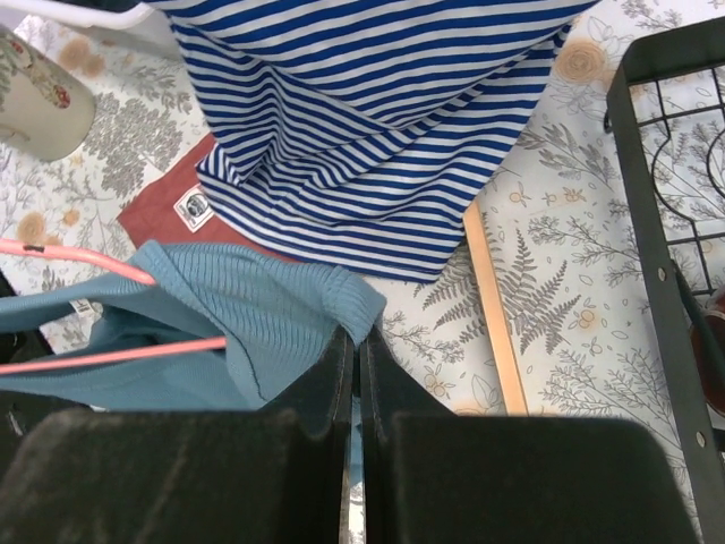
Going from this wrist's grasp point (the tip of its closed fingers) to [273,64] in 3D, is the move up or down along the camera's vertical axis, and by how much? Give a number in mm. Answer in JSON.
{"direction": "up", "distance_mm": 130}

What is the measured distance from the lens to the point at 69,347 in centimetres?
44.2

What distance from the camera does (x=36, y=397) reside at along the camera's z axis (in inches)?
17.36

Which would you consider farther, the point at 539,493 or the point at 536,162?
the point at 536,162

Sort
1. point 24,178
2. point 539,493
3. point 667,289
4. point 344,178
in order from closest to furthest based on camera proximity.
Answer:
point 539,493 → point 667,289 → point 344,178 → point 24,178

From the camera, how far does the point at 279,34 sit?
0.698 feet

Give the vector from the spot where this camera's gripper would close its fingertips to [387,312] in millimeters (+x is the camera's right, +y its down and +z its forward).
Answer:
(22, 10, 214)

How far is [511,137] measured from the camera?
29.3 centimetres

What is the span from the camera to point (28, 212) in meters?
0.496

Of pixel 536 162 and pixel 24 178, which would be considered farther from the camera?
pixel 24 178

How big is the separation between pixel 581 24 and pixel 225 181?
334 mm

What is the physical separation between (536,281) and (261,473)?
0.337 meters

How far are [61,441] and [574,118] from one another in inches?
15.81

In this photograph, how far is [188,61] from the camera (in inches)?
10.64

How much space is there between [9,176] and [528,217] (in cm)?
57.5

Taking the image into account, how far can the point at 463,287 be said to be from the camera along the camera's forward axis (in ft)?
1.152

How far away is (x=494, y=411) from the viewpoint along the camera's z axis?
0.326 metres

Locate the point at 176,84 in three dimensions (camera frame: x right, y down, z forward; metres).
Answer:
(-0.202, -0.208, 0.477)

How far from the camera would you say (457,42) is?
21.7 centimetres

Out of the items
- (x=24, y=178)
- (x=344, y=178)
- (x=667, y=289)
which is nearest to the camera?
(x=667, y=289)

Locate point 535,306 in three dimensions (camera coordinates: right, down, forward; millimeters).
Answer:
(130, 22, 334)

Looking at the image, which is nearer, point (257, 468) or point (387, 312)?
point (257, 468)

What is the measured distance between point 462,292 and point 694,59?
22.9 cm

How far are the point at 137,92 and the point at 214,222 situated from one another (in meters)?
0.200

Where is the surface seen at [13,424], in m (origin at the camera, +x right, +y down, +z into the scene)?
(-0.351, 0.148, 0.441)

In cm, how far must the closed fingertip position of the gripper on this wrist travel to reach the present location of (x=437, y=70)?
15.9

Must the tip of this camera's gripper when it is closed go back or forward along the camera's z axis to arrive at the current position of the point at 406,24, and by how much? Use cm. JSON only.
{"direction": "forward", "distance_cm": 6.1}
